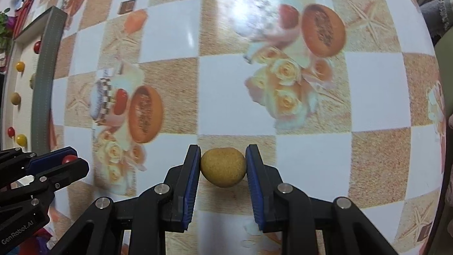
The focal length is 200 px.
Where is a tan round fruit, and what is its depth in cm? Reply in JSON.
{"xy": [222, 166], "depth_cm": 10.5}
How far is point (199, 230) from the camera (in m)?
0.144
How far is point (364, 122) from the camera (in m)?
0.127
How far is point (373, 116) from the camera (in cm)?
12.5
